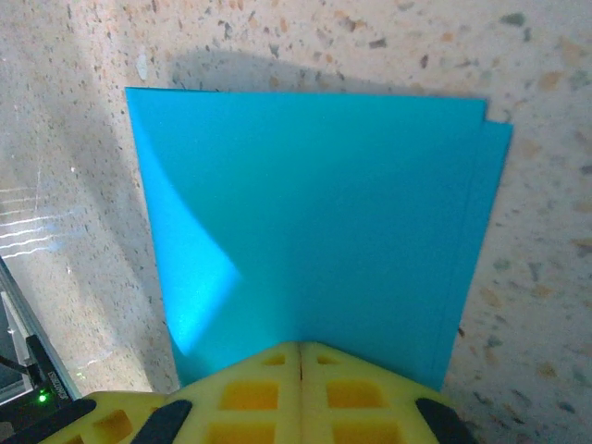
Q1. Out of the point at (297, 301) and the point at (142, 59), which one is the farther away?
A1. The point at (142, 59)

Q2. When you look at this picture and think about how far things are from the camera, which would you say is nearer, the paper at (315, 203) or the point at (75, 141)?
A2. The paper at (315, 203)

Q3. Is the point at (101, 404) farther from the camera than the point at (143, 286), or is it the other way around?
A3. The point at (143, 286)

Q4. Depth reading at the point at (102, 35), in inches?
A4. 5.3 in

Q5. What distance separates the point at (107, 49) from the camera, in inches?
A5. 5.2 in

